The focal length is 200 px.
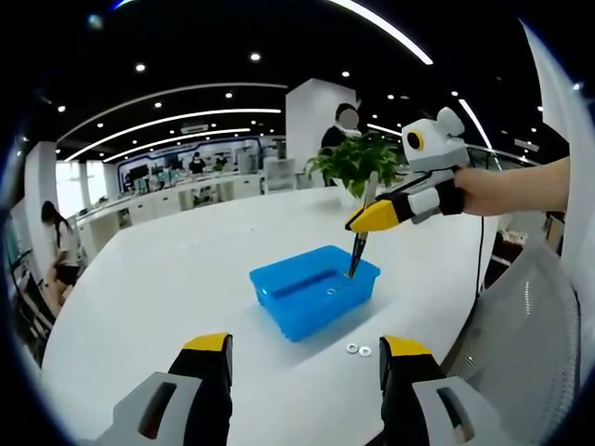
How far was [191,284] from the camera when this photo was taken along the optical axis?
33.5 centimetres

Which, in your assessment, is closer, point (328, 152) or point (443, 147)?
point (443, 147)

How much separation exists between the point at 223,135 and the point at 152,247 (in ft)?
15.735

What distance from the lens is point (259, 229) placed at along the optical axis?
0.607m

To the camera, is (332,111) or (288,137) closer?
(332,111)

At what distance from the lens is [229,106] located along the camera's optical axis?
3572 mm

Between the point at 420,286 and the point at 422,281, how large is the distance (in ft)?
0.066

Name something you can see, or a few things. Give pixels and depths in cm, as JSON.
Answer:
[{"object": "white table", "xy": [168, 280], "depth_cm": 34.3}, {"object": "blue container", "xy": [297, 301], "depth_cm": 29.9}]

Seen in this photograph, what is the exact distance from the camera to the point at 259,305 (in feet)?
0.967

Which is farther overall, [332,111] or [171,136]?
[171,136]

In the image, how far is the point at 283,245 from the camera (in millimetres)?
498

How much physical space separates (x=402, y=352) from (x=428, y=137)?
21.3 centimetres

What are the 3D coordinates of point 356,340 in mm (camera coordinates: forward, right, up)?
(227, 62, -128)

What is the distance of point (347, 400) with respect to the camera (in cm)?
15.0

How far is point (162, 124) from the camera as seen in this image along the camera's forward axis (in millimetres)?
3289

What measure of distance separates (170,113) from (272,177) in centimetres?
333.0

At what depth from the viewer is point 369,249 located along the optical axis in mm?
467

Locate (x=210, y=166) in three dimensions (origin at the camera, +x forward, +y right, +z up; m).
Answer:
(4.241, -2.473, 1.894)
